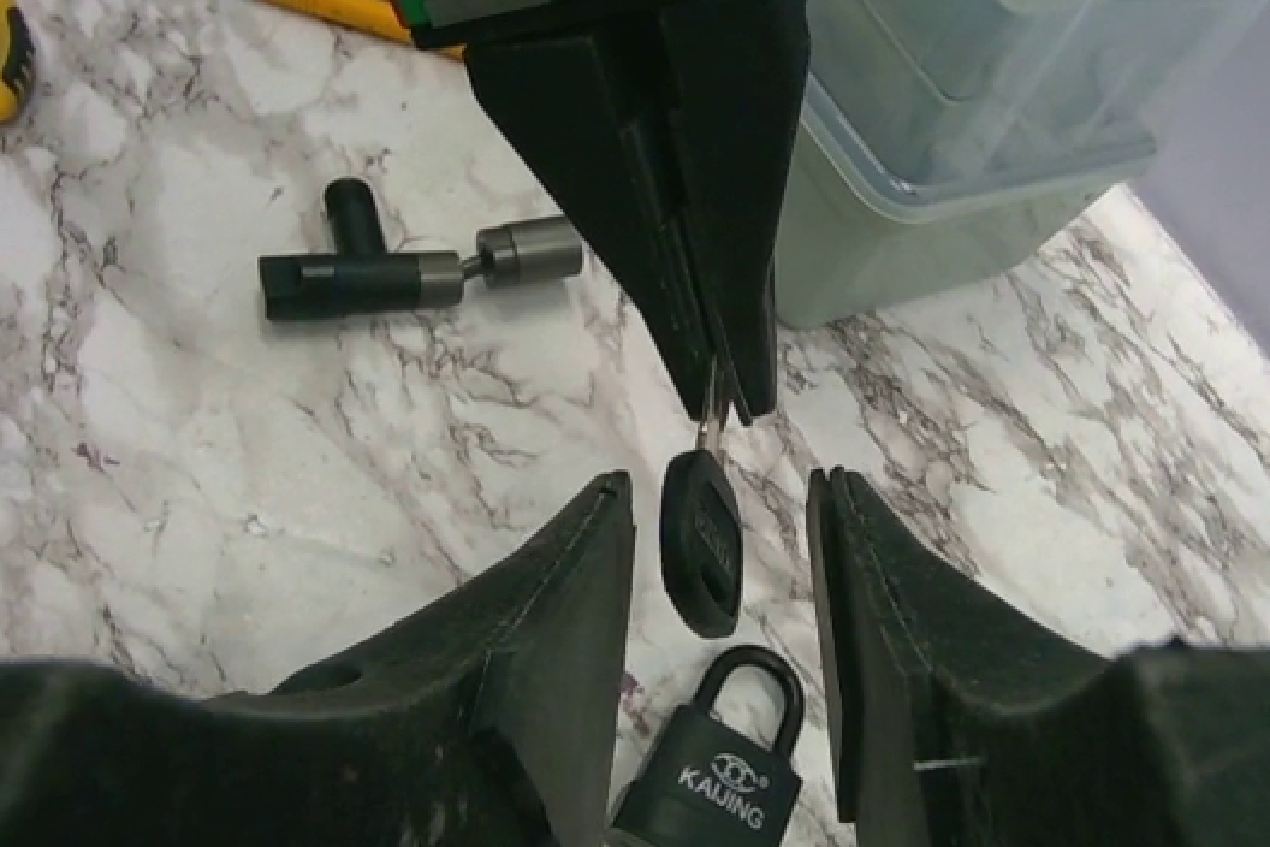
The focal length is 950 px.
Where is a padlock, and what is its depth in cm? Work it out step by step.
Pixel: (701, 821)
Endpoints: (658, 738), (793, 806)
Apparent size = √((793 - 658)² + (806 - 738)²) = 151 px
True size ≈ 5.2 cm
Distance = focal length × true size / apparent size = 950 × 5.2 / 151 = 32.7 cm
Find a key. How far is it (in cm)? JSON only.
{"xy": [701, 520], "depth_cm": 14.6}
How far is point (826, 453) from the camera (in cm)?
44.3
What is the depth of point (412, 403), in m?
0.38
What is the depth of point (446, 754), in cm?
6.2
